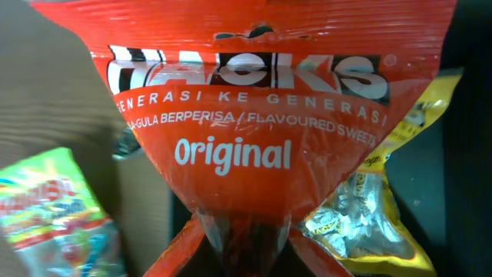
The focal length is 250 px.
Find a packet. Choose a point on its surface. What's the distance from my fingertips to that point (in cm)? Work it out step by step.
Where the fingertips would meet: at (243, 229), depth ≈ 9.5 cm
Packet: at (58, 229), depth ≈ 26.0 cm
Ahead = object depth - fingertip depth = 26.0 - 9.5 = 16.5 cm
Right of the fingertips ≈ -19.5 cm
Down from the fingertips ≈ 6.2 cm
Distance = √(ahead² + right² + down²) = √(16.5² + (-19.5)² + 6.2²) = 26.3 cm
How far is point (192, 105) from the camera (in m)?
0.073
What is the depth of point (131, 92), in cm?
7.8
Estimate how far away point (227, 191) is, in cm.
6.4
